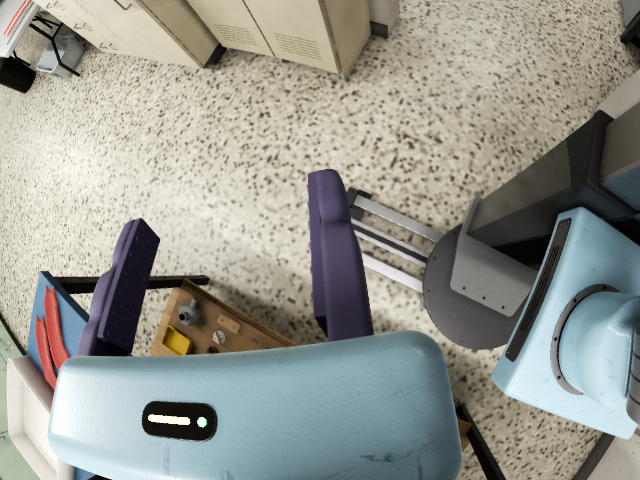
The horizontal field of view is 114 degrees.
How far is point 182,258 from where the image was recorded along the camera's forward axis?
1.427 m

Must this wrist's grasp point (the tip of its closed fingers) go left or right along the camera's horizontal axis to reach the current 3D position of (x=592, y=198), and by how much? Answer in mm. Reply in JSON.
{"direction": "right", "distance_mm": 373}

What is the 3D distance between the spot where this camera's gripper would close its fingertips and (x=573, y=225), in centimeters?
44.1

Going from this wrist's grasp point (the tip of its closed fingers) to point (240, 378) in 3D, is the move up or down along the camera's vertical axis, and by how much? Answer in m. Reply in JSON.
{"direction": "down", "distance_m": 0.045}

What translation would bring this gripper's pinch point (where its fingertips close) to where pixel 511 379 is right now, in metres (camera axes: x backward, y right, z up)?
(-0.242, 0.266, -0.210)

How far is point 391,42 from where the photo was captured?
1323 mm

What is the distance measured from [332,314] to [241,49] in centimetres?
166.2

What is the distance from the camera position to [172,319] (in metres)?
1.158

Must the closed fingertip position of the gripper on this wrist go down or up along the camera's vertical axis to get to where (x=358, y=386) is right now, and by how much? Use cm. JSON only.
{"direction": "down", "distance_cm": 4.4}

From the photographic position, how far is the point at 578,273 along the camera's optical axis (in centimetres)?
34.8

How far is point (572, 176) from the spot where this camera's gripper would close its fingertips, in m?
0.429

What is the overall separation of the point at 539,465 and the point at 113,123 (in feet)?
9.802

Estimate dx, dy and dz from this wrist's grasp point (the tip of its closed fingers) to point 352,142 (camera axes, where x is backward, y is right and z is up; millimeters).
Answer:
(-1200, 141, 393)

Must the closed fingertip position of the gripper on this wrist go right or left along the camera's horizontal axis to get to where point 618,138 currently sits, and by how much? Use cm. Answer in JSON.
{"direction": "right", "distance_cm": 36.8}

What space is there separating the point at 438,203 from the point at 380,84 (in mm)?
593

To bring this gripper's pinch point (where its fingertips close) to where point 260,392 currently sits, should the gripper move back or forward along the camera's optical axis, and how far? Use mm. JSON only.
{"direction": "back", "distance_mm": 63}

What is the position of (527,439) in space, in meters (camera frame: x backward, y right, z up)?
(-1.051, 0.939, -0.902)

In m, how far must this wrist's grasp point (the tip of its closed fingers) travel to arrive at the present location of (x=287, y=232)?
1.228

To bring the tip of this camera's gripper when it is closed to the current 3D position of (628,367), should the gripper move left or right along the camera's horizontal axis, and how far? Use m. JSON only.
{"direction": "right", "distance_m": 0.344}

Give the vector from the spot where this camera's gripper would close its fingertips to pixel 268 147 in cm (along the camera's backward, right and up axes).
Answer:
(-127.1, -22.6, 39.4)
